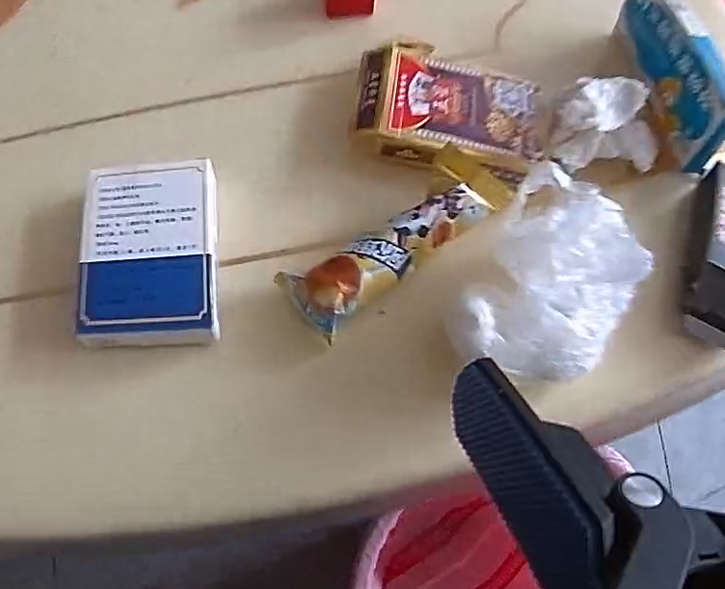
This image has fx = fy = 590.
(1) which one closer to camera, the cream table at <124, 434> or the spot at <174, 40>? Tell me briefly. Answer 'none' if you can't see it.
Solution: The cream table at <124, 434>, it seems.
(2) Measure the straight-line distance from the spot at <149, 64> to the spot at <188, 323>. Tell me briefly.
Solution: Approximately 6.7 inches.
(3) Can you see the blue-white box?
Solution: Yes
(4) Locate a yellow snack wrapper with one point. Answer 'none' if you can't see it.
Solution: <375, 260>
